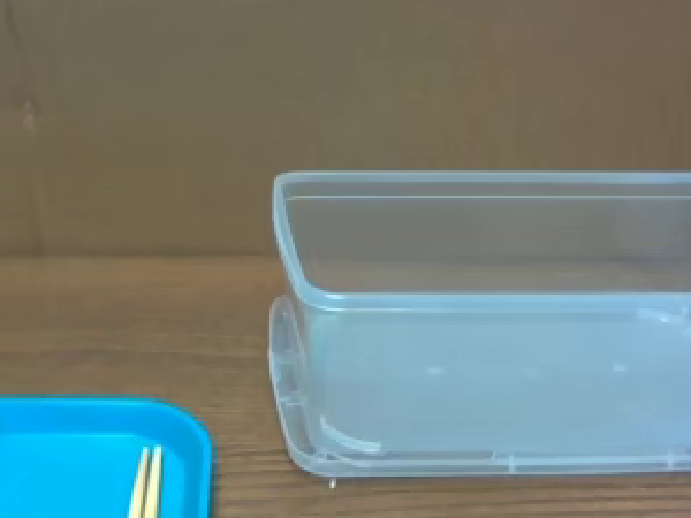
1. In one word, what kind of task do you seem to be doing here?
Tidying
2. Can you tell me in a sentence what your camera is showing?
A clear plastic container sits on a wooden surface beside a bright blue tray holding two pale, thin sticks, with a plain brown backdrop behind.
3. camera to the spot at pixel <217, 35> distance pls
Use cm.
56.0
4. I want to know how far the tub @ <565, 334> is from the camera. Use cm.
37.4
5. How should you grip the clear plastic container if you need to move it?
Grip it gently by the rim so the thin plastic doesn't bend or slip.
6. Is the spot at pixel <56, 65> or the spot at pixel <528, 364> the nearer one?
spot at pixel <528, 364>
